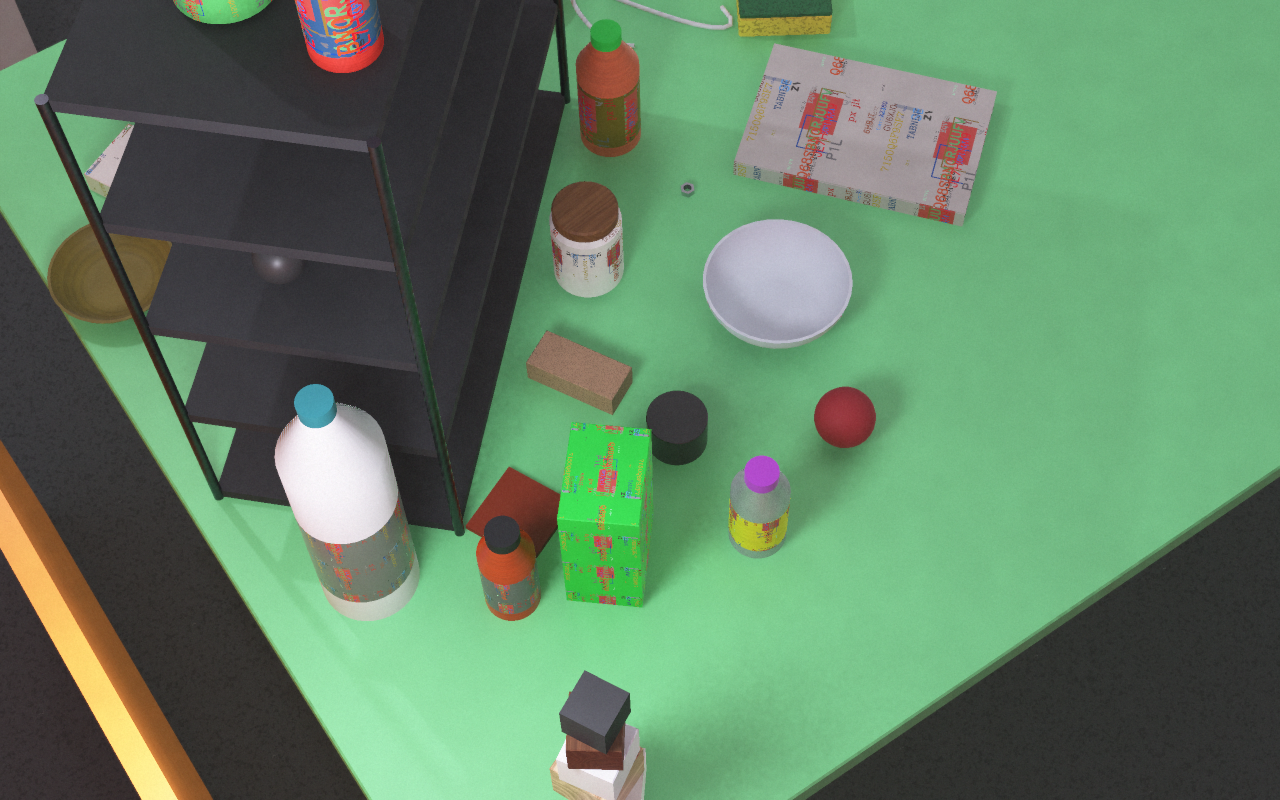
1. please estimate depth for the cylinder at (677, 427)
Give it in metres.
about 1.74 meters
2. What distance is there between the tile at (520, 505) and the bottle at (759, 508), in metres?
about 0.23 meters
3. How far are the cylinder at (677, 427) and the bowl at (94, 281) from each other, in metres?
about 0.60 meters
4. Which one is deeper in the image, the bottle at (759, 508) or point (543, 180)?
point (543, 180)
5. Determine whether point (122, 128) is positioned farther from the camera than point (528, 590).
yes
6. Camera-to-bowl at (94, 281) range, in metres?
about 1.87 meters
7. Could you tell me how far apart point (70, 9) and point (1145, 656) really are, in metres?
about 1.99 meters
